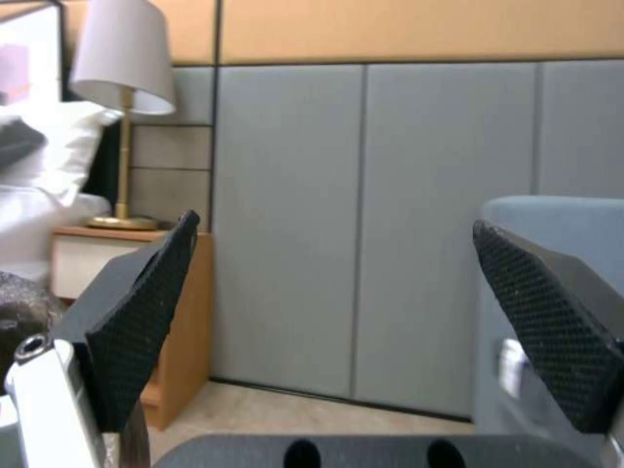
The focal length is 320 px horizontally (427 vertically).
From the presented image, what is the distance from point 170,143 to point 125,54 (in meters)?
0.29

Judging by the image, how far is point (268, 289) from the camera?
114.9 cm

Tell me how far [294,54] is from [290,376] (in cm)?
86.4

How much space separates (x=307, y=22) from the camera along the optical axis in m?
1.11

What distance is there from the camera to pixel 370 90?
1079 millimetres

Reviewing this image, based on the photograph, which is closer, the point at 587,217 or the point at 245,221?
the point at 587,217

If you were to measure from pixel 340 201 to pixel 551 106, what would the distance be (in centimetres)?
69.9

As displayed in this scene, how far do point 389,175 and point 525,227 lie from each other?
1.349 feet

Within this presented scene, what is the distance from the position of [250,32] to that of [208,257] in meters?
0.63

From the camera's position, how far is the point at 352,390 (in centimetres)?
110.9

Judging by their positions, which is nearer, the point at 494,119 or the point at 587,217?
the point at 587,217

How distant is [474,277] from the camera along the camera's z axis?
103.0 centimetres

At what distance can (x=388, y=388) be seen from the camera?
1088mm

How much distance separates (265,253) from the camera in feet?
3.77

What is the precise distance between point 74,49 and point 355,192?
116.1 cm

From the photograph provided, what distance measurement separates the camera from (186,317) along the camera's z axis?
1001mm

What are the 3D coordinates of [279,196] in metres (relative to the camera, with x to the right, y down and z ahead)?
(-0.118, -0.101, 1.137)

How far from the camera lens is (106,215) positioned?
116.2cm

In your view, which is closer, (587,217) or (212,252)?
(587,217)

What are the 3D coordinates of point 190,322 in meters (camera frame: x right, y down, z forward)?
(-0.395, 0.216, 1.030)

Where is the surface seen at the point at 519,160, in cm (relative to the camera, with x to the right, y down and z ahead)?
(65.9, -17.5, 100.1)

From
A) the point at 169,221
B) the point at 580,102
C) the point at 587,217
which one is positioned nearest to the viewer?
the point at 587,217

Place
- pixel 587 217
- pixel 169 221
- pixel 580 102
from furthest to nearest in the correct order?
1. pixel 169 221
2. pixel 580 102
3. pixel 587 217
